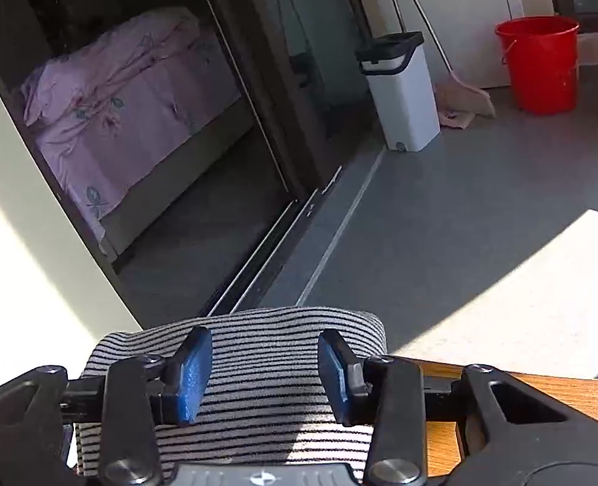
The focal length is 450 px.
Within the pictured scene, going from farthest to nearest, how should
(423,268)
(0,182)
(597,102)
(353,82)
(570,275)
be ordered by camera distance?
(353,82), (597,102), (423,268), (570,275), (0,182)

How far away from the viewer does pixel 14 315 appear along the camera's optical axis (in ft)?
1.779

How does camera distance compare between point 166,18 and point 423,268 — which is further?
point 166,18

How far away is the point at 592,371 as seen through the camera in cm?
71.0

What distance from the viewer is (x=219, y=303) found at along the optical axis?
120.4cm

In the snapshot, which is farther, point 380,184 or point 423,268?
point 380,184

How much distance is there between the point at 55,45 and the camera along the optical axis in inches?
47.65

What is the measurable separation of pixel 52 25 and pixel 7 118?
3.089 feet

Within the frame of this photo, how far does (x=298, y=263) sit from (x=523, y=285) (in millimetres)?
609

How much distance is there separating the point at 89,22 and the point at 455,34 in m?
1.432

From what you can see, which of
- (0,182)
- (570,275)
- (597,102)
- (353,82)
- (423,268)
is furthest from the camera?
(353,82)

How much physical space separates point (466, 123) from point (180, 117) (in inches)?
43.94

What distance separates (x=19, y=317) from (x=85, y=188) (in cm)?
90.2

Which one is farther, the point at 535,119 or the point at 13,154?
the point at 535,119

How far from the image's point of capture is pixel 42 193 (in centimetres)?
57.0

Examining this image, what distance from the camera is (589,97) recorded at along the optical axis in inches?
57.66

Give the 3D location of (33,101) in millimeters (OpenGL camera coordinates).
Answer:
(-751, 404, -1085)

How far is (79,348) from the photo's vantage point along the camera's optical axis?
2.088 ft

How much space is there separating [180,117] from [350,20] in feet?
2.810

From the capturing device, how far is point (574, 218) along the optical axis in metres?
1.043

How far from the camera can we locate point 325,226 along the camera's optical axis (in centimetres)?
136.3

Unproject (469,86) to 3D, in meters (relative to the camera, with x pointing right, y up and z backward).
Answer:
(0.681, 0.608, -1.630)

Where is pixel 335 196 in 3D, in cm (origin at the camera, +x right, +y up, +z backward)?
(12.0, 15.3, -148.3)
